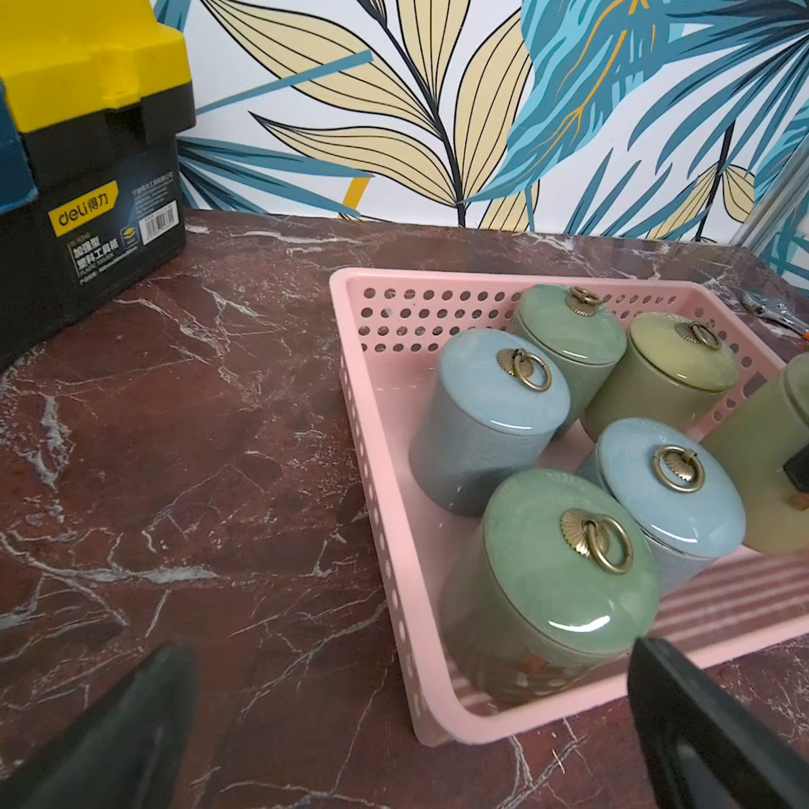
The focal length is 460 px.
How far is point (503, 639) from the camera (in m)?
0.195
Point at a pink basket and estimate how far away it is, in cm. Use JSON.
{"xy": [759, 600], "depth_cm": 30.7}
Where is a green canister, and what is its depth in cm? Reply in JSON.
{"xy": [550, 598], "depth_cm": 18.0}
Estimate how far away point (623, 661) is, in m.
0.213
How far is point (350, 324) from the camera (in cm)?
27.1
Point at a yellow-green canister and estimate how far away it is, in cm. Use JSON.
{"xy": [677, 369], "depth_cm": 30.7}
